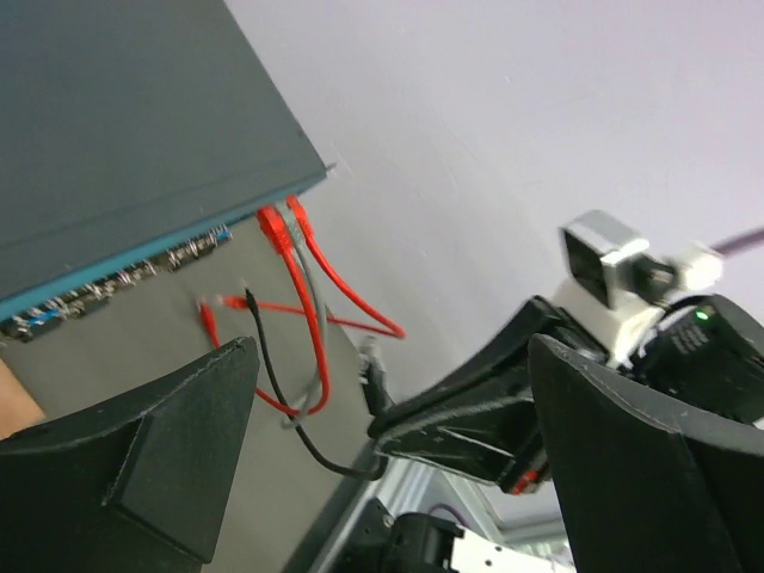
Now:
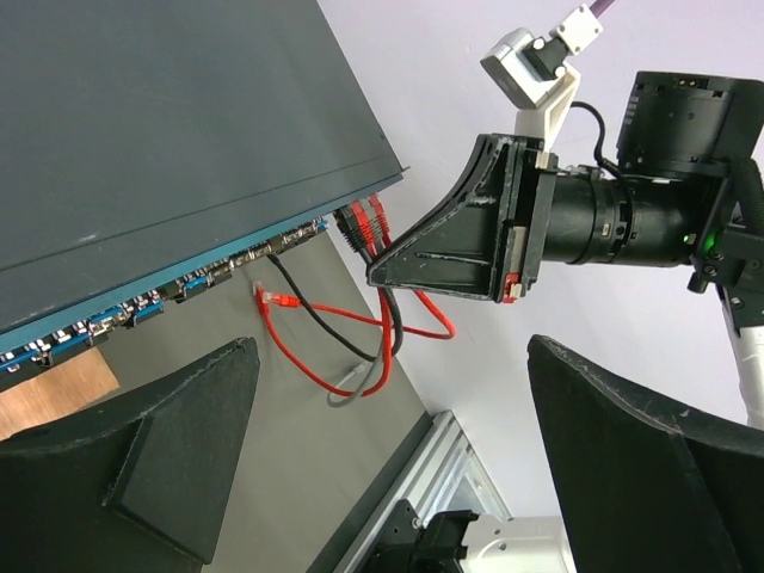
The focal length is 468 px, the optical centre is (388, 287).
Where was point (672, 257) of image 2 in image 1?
moved
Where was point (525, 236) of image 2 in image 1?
moved
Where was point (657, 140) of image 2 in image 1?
moved
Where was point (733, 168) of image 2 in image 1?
moved
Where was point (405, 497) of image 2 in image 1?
[374, 496]
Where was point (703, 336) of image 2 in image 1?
hidden
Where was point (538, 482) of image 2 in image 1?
hidden
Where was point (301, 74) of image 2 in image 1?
[198, 72]
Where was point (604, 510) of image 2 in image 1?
on the gripper
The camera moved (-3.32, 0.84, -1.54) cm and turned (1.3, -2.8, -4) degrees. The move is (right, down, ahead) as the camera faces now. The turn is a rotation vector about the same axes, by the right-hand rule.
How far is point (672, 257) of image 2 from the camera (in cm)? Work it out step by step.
Same point in image 1: it moved, so can't triangulate
Depth ≈ 27.7 cm
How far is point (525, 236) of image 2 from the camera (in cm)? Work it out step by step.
Same point in image 1: it moved, so can't triangulate
Depth ≈ 27.2 cm
